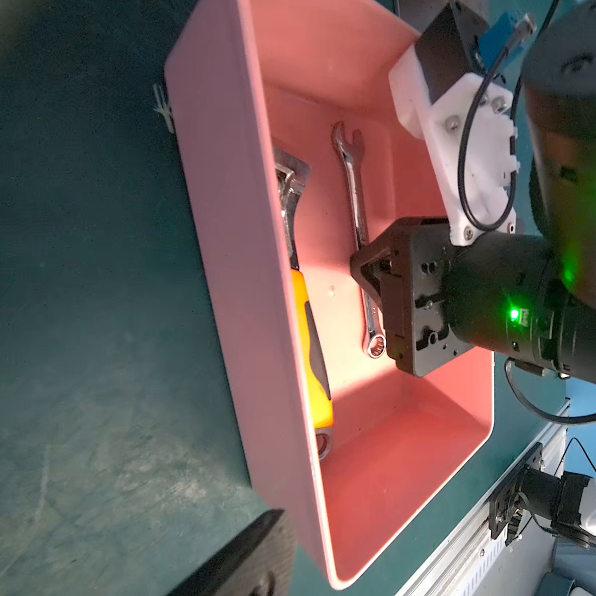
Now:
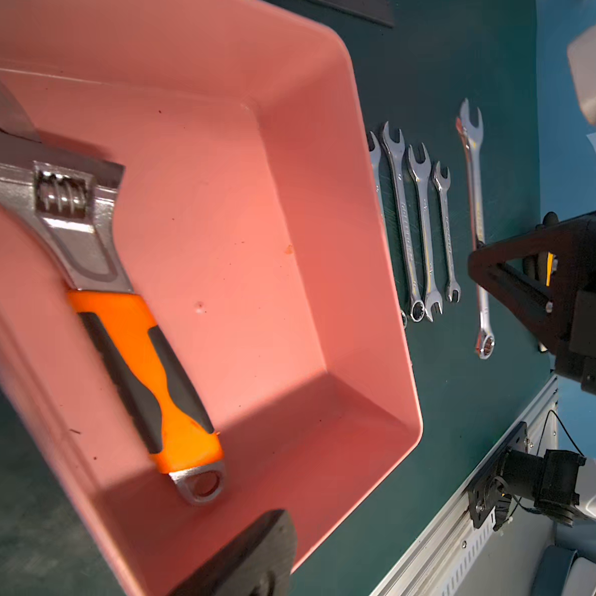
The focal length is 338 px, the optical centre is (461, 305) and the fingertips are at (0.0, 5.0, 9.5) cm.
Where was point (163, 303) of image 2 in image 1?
[312, 282]
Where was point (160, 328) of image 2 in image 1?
[309, 303]
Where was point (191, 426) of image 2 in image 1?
[319, 391]
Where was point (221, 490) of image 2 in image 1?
[328, 451]
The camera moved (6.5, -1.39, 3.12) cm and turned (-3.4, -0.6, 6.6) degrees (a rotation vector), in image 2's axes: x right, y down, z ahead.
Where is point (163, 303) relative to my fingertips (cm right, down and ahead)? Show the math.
In image 1: (312, 282)
Lens distortion: small
Without the rotation = (312, 282) rotated by (3.4, 0.6, -6.6) degrees = (313, 279)
Disparity in x = 313 - 163 = 150 px
Pixels from centre = 313 - 461 = -148 px
Depth = (focal length * move right - pixels from centre * move ahead) / disparity = (338 * 6.5 - (-148) * 3.12) / 150 = (2197 - (-461.76)) / 150 = 2658.76 / 150 = 17.7 cm
Right of the camera = (x - centre x) * depth / focal length = (163 - 461) * 17.7 / 338 = -15.6 cm
Down from the camera = (y - centre y) * depth / focal length = (303 - 305) * 17.7 / 338 = -0.1 cm
Offset = (right, down, depth) - fingertips = (-15.6, -0.1, 17.7) - (0.0, 5.0, 9.5) = (-15.6, -5.1, 8.2) cm
Is that point where the fingertips would close? no
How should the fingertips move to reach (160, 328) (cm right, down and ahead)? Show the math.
In image 1: (309, 303)
Lens distortion: small
Without the rotation = (309, 303) rotated by (3.4, 0.6, -6.6) degrees = (313, 300)
Disparity in x = 313 - 160 = 153 px
Pixels from centre = 313 - 461 = -148 px
Depth = (focal length * move right - pixels from centre * move ahead) / disparity = (338 * 6.5 - (-148) * 3.12) / 153 = (2197 - (-461.76)) / 153 = 2658.76 / 153 = 17.4 cm
Right of the camera = (x - centre x) * depth / focal length = (160 - 461) * 17.4 / 338 = -15.5 cm
Down from the camera = (y - centre y) * depth / focal length = (328 - 305) * 17.4 / 338 = 1.2 cm
Offset = (right, down, depth) - fingertips = (-15.5, 1.2, 17.4) - (0.0, 5.0, 9.5) = (-15.5, -3.8, 7.9) cm
Is that point where the fingertips would close? no
